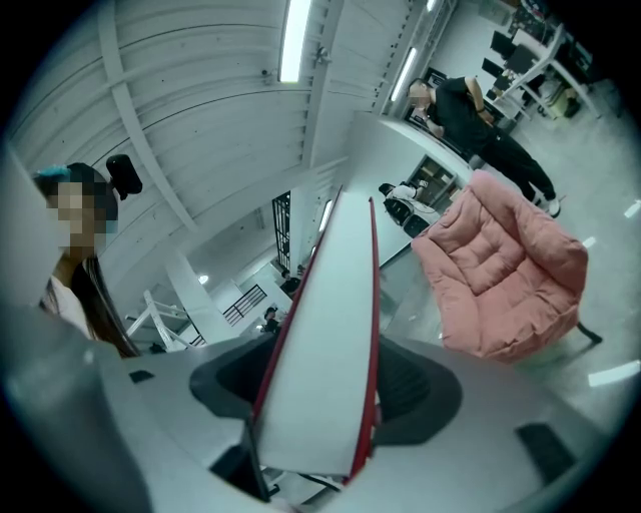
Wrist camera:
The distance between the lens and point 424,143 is 1.9 meters.
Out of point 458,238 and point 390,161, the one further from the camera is point 390,161.
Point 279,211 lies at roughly 4.0 meters from the camera.
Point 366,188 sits 3.1 meters from the camera.
